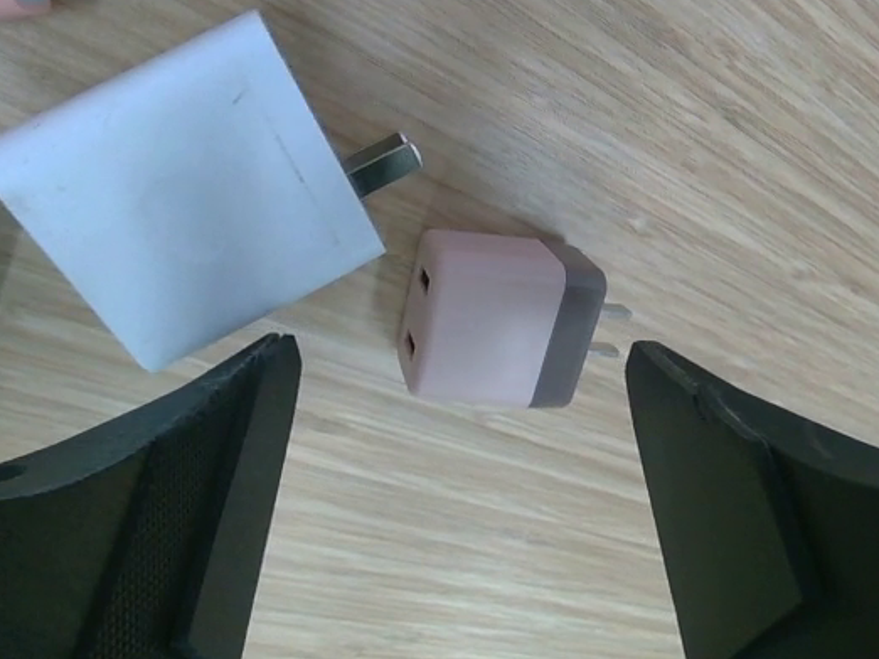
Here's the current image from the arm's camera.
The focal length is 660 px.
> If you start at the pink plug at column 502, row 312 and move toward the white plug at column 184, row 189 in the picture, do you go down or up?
up
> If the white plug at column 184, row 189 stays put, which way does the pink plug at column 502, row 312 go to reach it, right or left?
left
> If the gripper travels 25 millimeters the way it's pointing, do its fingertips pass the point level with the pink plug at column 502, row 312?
yes
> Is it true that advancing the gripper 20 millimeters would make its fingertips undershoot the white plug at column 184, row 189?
no
